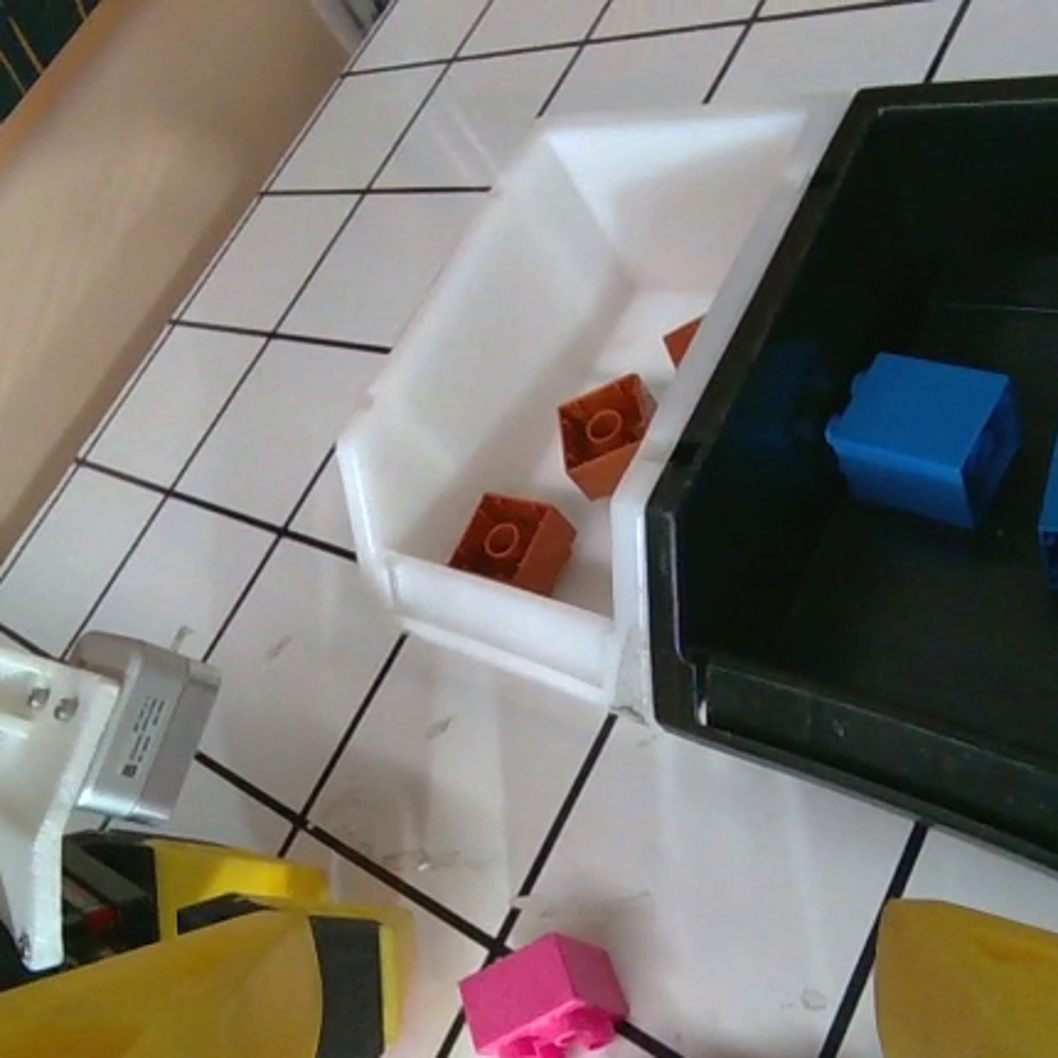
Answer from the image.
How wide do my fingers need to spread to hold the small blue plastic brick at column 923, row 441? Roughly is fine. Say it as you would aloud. Five centimetres.
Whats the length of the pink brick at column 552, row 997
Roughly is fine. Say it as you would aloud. Four centimetres.
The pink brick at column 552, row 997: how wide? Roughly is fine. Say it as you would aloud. Three centimetres.
